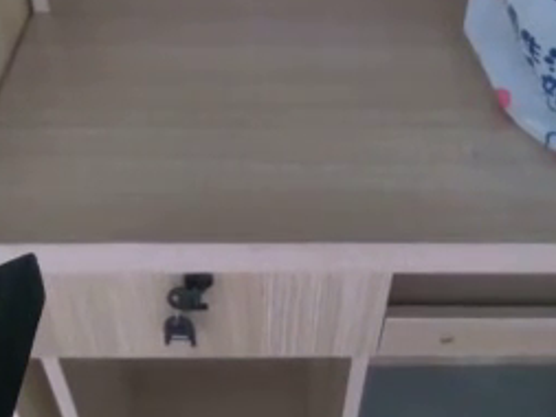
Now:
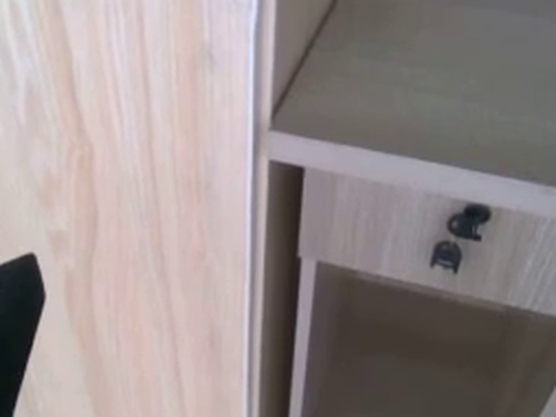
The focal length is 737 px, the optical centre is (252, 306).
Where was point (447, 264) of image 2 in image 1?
[182, 338]
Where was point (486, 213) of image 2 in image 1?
[208, 279]
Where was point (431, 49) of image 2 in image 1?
[121, 102]
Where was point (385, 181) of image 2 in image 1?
[86, 270]
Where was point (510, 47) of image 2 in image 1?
[205, 83]
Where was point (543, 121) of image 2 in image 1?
[246, 165]
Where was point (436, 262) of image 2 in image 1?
[170, 338]
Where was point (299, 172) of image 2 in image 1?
hidden
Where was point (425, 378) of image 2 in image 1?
[239, 409]
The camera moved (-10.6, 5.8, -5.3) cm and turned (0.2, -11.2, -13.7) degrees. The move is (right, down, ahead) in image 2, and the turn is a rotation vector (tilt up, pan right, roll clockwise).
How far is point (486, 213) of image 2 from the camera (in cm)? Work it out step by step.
Match in image 1: (208, 279)
Lens distortion: small
Corrected for the turn = (208, 279) rotated by (-0.2, 11.2, 13.7) degrees = (359, 289)
Disparity in x = 359 - 486 = -127 px
Pixels from centre = 359 - 252 = 107 px
Depth = (focal length * move right - pixels from centre * move ahead) / disparity = (737 * (-10.6) - 107 * (-5.3)) / (-127) = (-7812.2 - (-567.1)) / (-127) = -7245.1 / (-127) = 57.0 cm
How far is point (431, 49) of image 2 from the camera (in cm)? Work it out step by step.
Match in image 1: (121, 102)
Lens distortion: small
Corrected for the turn = (121, 102) rotated by (-0.2, 11.2, 13.7) degrees = (316, 99)
Disparity in x = 316 - 431 = -115 px
Pixels from centre = 316 - 252 = 64 px
Depth = (focal length * move right - pixels from centre * move ahead) / disparity = (737 * (-10.6) - 64 * (-5.3)) / (-115) = (-7812.2 - (-339.2)) / (-115) = -7473 / (-115) = 65.0 cm
